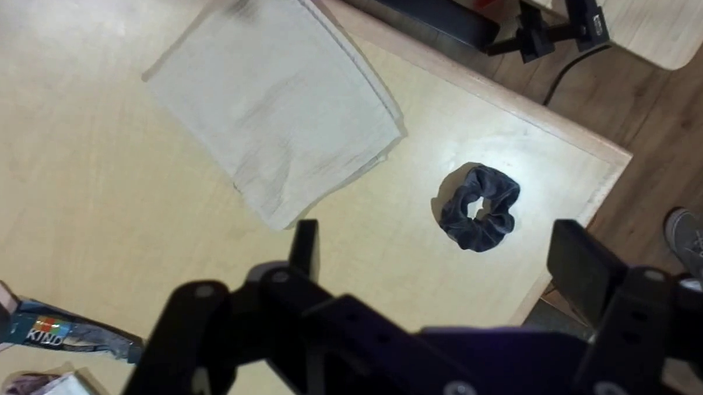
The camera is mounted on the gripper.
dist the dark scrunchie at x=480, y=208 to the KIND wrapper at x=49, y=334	54 cm
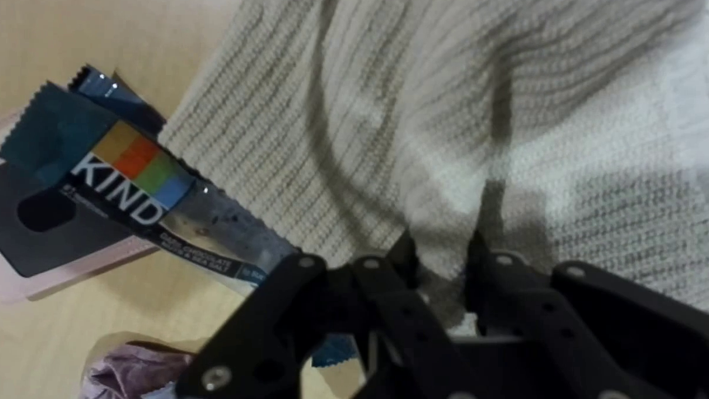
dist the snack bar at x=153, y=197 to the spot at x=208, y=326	8 cm
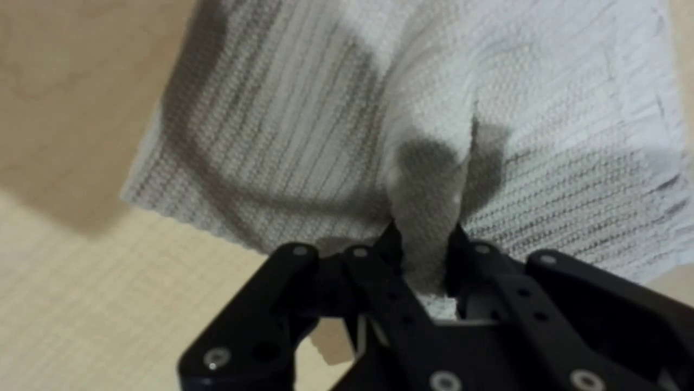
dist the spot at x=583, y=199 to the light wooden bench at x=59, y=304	24 cm
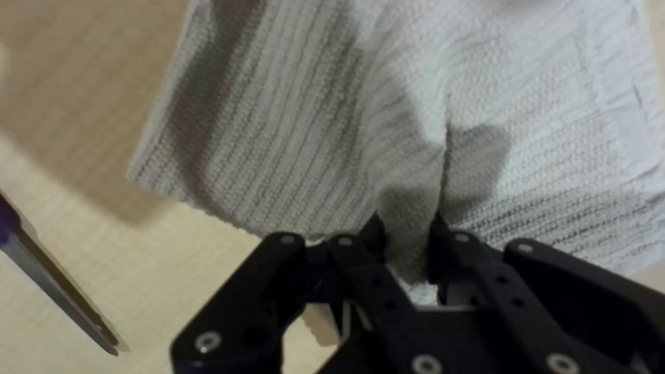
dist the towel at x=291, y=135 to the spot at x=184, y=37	5 cm
